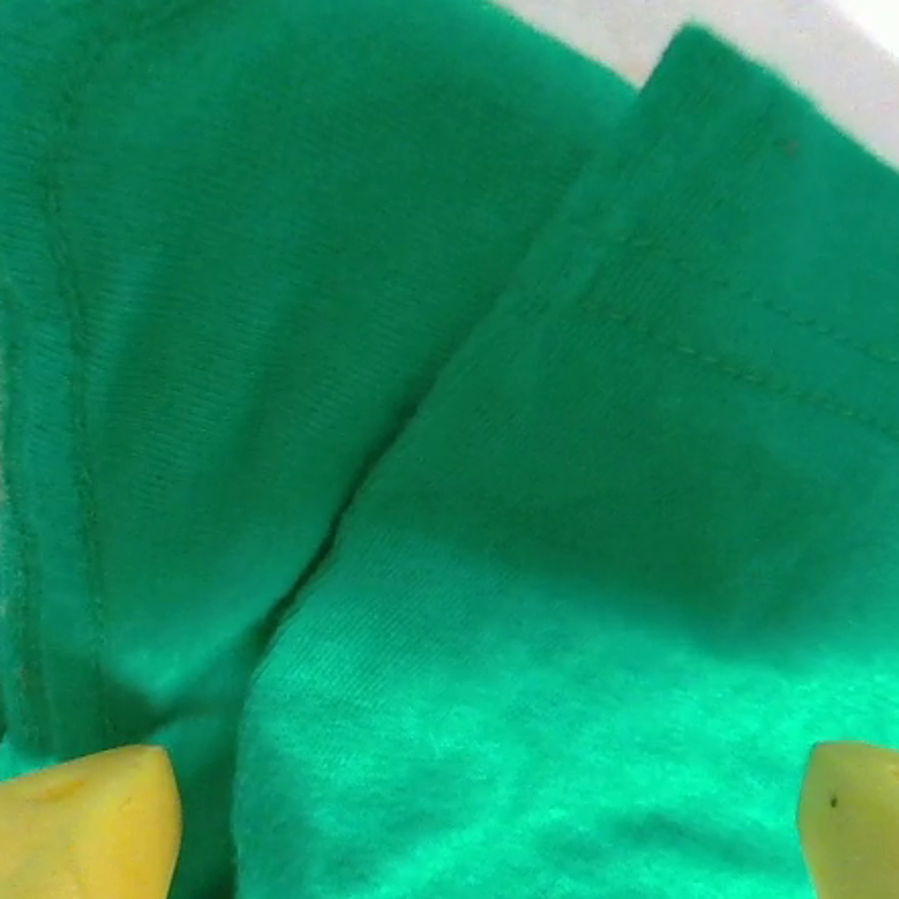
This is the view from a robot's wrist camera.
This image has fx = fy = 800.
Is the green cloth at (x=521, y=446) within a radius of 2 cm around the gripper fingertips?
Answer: No
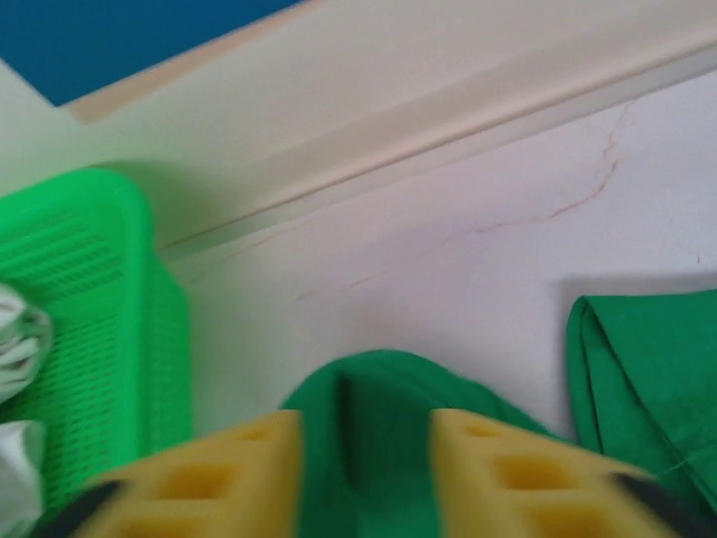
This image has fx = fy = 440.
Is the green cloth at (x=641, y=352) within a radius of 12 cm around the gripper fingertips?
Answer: No
